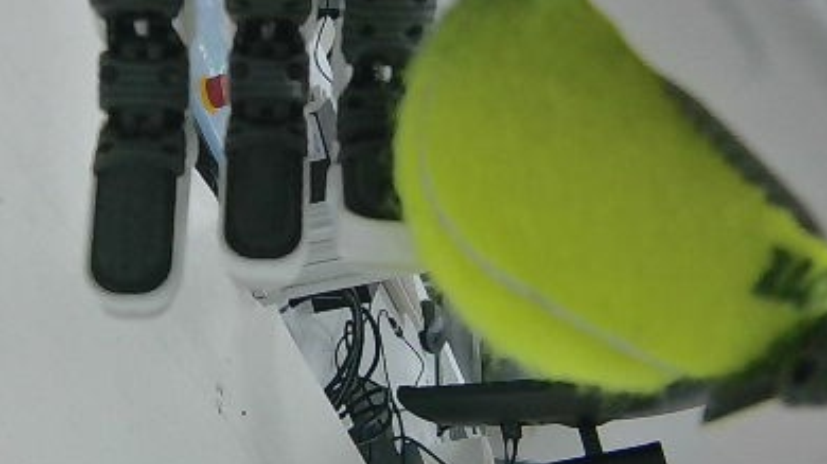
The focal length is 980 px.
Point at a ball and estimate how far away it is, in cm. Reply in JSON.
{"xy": [592, 232], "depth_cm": 11.0}
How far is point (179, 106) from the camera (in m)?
0.19
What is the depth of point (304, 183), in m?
0.21
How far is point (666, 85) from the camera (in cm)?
10.0
